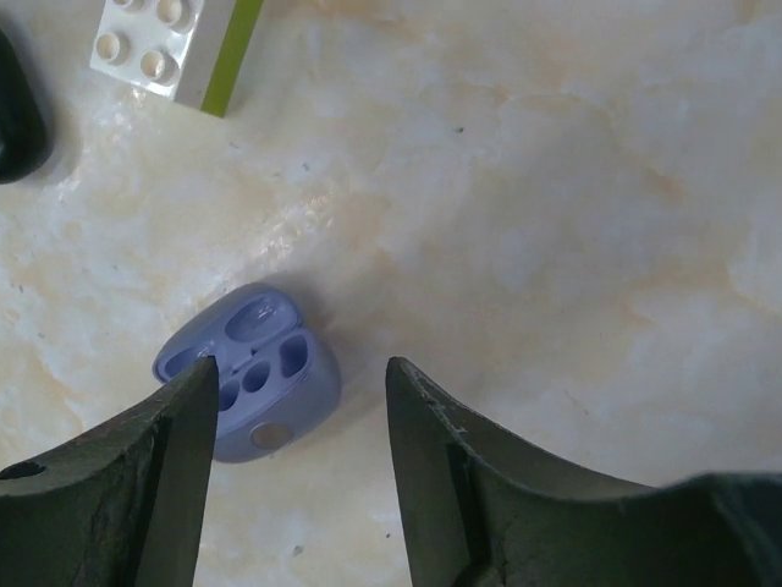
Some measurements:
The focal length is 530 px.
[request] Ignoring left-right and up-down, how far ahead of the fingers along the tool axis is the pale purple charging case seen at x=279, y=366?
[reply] 1.8 centimetres.
